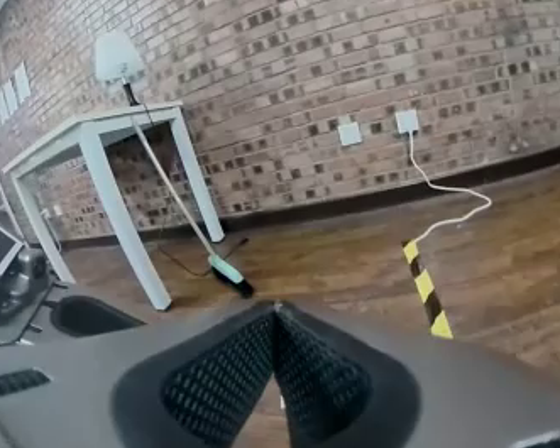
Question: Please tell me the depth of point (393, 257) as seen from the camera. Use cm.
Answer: 83.2 cm

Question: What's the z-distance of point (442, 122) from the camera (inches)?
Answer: 35.8 in

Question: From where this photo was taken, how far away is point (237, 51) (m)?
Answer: 0.948 m

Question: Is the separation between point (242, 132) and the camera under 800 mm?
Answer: No

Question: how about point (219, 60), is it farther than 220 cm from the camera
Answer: No

